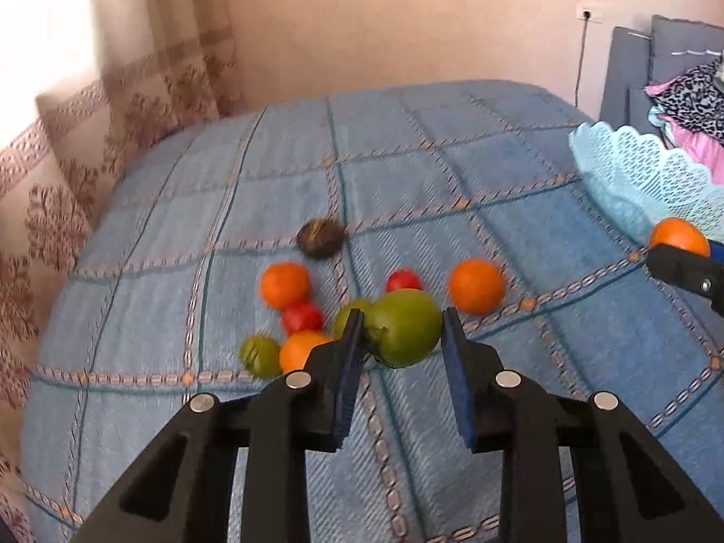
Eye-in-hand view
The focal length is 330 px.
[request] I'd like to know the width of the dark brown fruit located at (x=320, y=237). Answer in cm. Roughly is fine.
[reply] 4 cm
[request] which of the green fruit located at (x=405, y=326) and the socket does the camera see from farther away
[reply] the socket
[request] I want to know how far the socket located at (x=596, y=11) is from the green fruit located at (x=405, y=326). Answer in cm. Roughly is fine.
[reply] 171 cm
